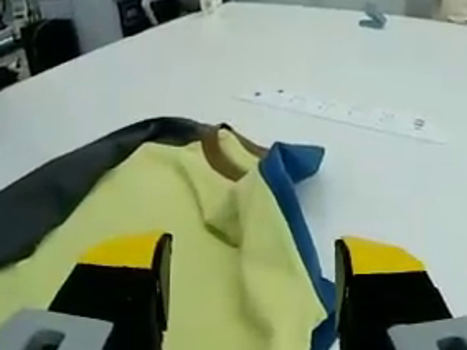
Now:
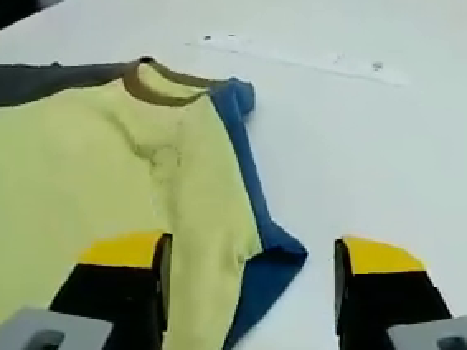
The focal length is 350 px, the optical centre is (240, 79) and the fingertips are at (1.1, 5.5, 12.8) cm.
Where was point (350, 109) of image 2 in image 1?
[396, 167]
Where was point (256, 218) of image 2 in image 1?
[314, 286]
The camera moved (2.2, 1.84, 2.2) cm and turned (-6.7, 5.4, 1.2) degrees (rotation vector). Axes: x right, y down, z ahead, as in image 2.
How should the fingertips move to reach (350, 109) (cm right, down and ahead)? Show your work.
In image 1: (396, 167)
Lens distortion: too large to triangulate
Depth by eye ~ 32.7 cm
Right of the camera ~ 10.7 cm
Down from the camera ~ 2.9 cm
Offset = (right, down, depth) - fingertips = (10.7, 2.9, 32.7) - (1.1, 5.5, 12.8) = (9.6, -2.6, 19.9) cm
Between the fingers? no
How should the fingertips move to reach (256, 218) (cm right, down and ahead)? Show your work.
In image 1: (314, 286)
Lens distortion: too large to triangulate
Depth by eye ~ 21.5 cm
Right of the camera ~ 1.0 cm
Down from the camera ~ 9.1 cm
Offset = (right, down, depth) - fingertips = (1.0, 9.1, 21.5) - (1.1, 5.5, 12.8) = (-0.1, 3.6, 8.7) cm
Between the fingers? no
